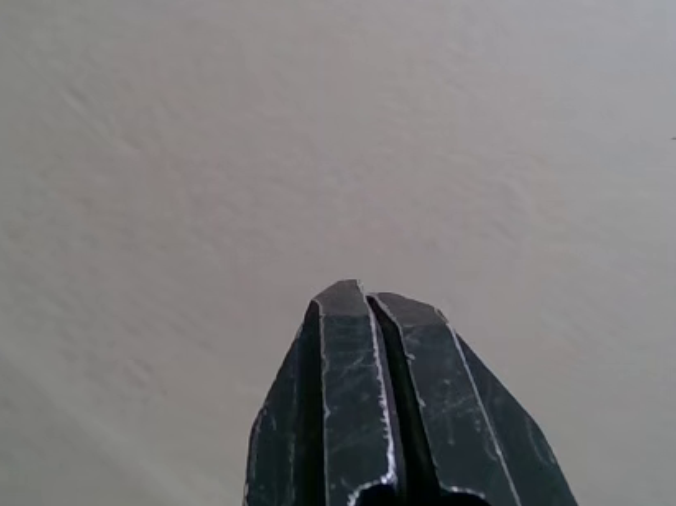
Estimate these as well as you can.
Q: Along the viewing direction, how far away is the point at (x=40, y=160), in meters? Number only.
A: 0.165
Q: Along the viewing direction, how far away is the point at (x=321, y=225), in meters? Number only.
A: 0.162
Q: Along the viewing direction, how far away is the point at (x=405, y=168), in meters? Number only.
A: 0.169
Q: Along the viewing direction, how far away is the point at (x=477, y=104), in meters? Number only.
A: 0.177
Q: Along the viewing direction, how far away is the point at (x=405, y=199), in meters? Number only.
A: 0.166
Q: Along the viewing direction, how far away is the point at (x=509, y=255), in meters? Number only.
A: 0.163
